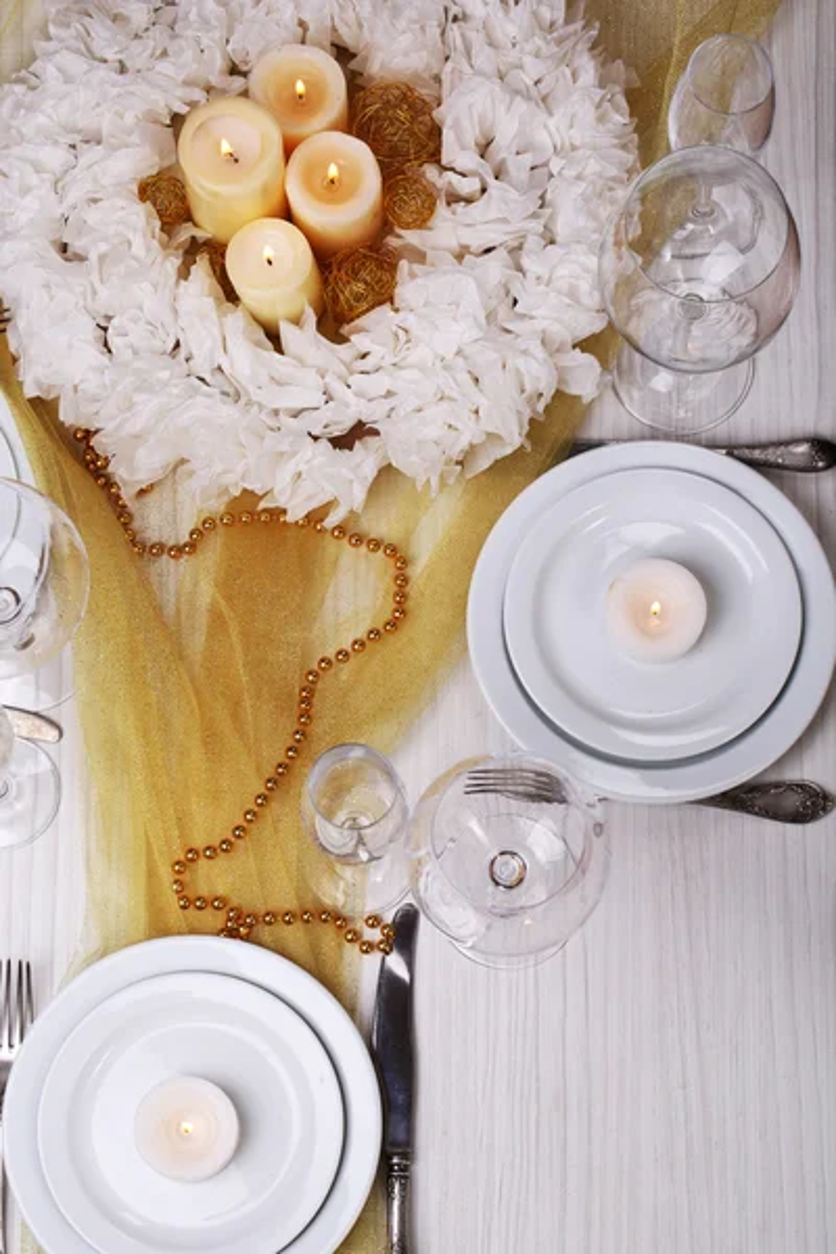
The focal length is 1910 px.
The physical width of the white dinner plate at pixel 588,644 comes out to seven inches.
Side to side, the width of the wine glass at pixel 697,285 is about five inches.
The z-distance from the camera to the white dinner plate at pixel 588,644 is forty-seven inches.
